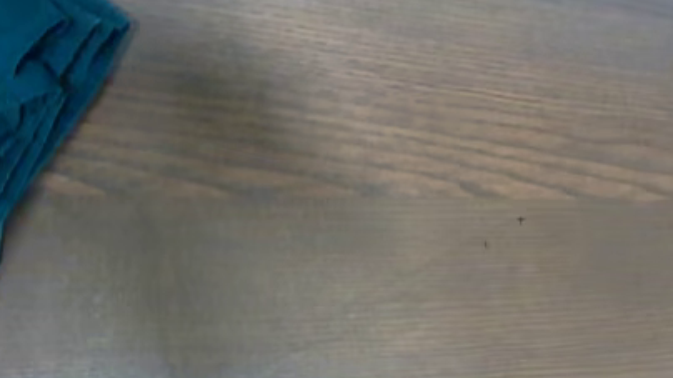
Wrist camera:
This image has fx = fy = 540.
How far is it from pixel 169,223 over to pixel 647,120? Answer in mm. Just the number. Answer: 414
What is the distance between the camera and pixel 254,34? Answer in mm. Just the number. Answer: 402
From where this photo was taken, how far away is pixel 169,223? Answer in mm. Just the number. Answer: 342
